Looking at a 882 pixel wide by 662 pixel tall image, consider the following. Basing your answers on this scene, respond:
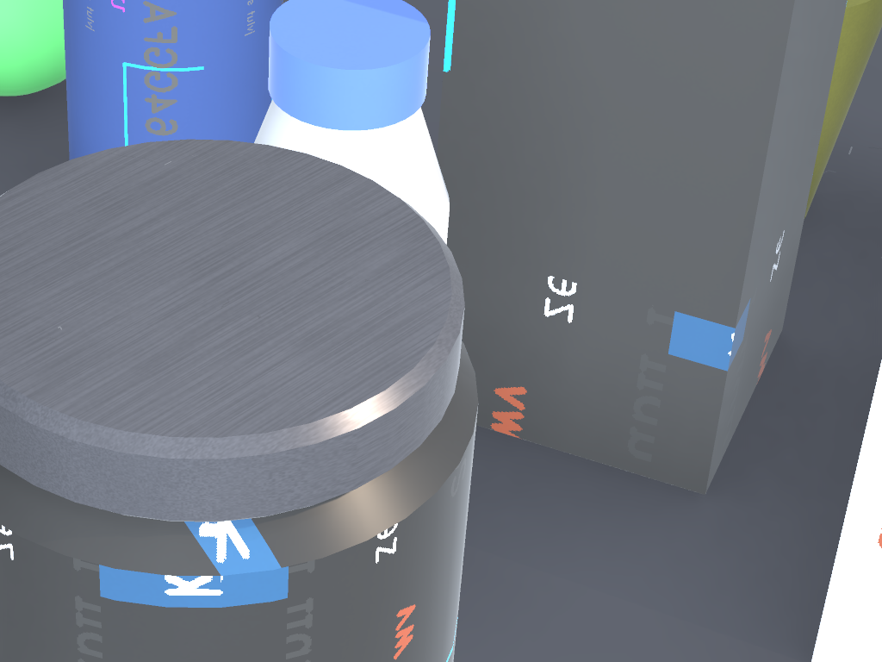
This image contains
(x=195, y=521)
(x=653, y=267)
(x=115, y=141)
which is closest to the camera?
(x=195, y=521)

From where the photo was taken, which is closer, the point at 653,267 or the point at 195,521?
the point at 195,521

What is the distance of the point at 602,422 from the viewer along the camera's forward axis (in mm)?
513

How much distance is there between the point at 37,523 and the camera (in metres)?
0.309

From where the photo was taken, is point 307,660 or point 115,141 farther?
point 115,141

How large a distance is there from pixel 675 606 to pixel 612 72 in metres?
0.115

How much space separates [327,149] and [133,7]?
4.71 inches

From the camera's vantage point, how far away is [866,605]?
0.460 meters

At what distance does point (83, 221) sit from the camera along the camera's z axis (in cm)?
33.5

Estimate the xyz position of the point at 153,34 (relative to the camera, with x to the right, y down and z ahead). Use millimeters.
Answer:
(-67, -69, 525)

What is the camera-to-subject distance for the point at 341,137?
0.420 metres

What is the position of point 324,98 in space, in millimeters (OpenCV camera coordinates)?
(-21, -42, 414)

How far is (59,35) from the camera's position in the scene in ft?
1.970

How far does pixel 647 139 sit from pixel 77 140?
0.528 feet

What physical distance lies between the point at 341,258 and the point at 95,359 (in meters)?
0.042

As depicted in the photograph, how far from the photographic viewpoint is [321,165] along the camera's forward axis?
1.151 feet

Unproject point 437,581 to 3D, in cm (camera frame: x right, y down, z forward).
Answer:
(-0.1, 3.7, 33.7)

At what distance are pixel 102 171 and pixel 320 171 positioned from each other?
3.3cm

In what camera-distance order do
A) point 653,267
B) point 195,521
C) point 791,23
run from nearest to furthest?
point 195,521
point 791,23
point 653,267

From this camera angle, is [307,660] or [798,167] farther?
[798,167]

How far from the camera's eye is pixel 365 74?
16.16 inches

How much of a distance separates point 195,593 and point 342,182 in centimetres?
7.3

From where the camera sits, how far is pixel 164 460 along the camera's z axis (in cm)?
29.7
